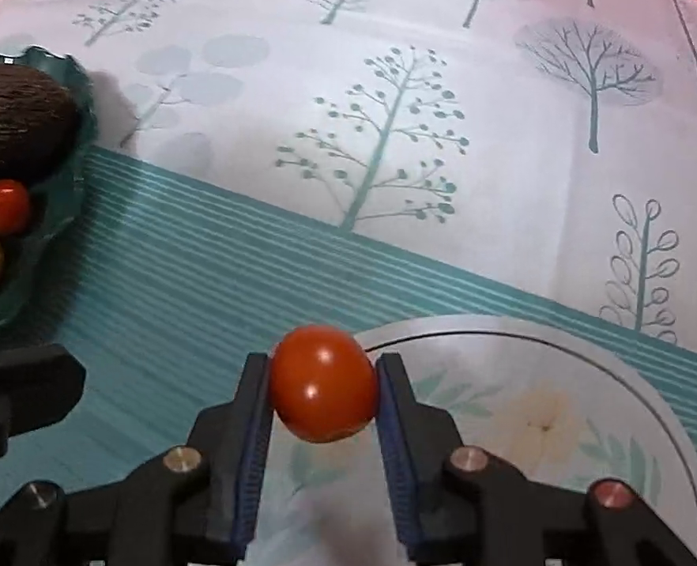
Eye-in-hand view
> Find which of the small red tomato at (323, 383) and the white round plate at (622, 409) lies farther from the camera.
Out of the small red tomato at (323, 383) and the white round plate at (622, 409), the one further from the camera is the white round plate.
> In terms of distance from the camera, does the surface at (675, 483) exceed the surface at (478, 148)?
no
> Which is closer to the camera if you compare the surface at (17, 191) and the surface at (11, 430)?
In the depth comparison of the surface at (17, 191) and the surface at (11, 430), the closer one is the surface at (11, 430).
> Measure how far the surface at (76, 233) and the small red tomato at (323, 383) are from each other. A rough figure will do.
Measured in 3D, the distance from the surface at (76, 233) to the small red tomato at (323, 383) is 16 cm.
> Estimate the camera's range to the surface at (83, 132). A rough figure will do.
Looking through the camera, the surface at (83, 132) is about 20 cm away.
> Straight-line distance, the white round plate at (622, 409) to the surface at (11, 430)? A rough figure will do.
The white round plate at (622, 409) and the surface at (11, 430) are 19 cm apart.
> Give me the range from the camera to the surface at (76, 233). A rough figure will do.
The distance between the lens and the surface at (76, 233) is 20 cm.
> Guess how far the surface at (139, 556) is from the lens. A rough figure will do.
Along the camera's viewing axis, the surface at (139, 556) is 6 cm out.
